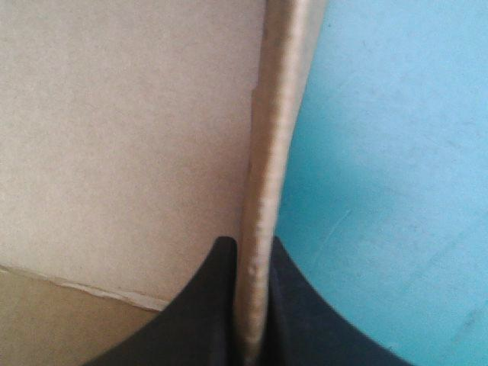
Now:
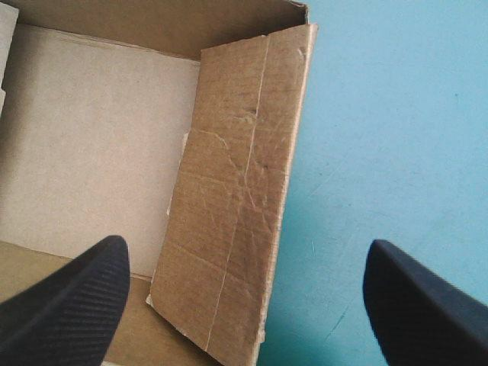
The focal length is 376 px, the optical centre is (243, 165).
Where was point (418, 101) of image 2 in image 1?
out of view
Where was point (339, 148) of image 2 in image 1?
[342, 62]
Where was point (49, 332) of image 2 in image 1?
on the gripper
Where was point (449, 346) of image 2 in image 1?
on the gripper
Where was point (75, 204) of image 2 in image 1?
out of view
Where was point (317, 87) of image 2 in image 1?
out of view
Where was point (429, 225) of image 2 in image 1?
[487, 212]
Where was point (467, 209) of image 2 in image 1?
out of view
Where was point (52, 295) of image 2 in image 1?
on the gripper
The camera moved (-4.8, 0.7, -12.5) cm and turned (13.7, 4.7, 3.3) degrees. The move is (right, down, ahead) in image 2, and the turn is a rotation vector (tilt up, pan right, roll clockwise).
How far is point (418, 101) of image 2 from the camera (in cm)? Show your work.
In image 1: out of view, so can't triangulate
Estimated depth ≈ 29.0 cm
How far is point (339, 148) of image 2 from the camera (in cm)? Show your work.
In image 1: (342, 62)
Lens distortion: small
Without the rotation = (342, 62) rotated by (-13.7, -4.7, -3.3) degrees = (303, 151)
Disparity in x = 303 - 339 = -36 px
Pixels from centre = 303 - 243 = 60 px
Depth = (focal length · move right - pixels from centre · move ahead) / disparity = (376 · (-4.8) - 60 · (-12.5)) / (-36) = (-1804.8 - (-750)) / (-36) = -1054.8 / (-36) = 29.3 cm
